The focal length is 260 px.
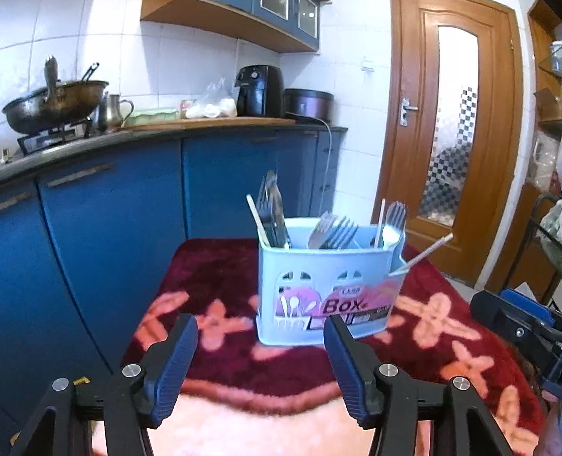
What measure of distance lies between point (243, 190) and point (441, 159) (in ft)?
4.026

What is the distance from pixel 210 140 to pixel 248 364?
625mm

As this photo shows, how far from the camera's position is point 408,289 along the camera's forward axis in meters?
0.438

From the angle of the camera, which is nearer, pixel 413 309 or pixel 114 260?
pixel 413 309

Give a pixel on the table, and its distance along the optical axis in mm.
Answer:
(415, 345), 304 mm

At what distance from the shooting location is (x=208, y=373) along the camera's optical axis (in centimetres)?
25.0

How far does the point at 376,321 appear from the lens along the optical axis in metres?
0.331

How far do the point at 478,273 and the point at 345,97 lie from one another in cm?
144.3

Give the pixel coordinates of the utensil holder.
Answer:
(329, 287)

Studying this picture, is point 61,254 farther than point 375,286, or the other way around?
point 61,254

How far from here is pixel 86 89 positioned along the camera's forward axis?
1.464 ft

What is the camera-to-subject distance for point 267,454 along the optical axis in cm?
16.9

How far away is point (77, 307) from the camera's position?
0.458 meters

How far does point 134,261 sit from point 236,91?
932 mm

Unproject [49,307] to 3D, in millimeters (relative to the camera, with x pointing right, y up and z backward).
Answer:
(-512, -163, -385)

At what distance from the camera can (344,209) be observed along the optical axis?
1.786 meters

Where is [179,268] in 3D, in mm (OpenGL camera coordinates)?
(-187, -73, -451)

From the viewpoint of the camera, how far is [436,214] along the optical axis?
4.832 ft

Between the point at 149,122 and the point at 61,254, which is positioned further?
the point at 149,122
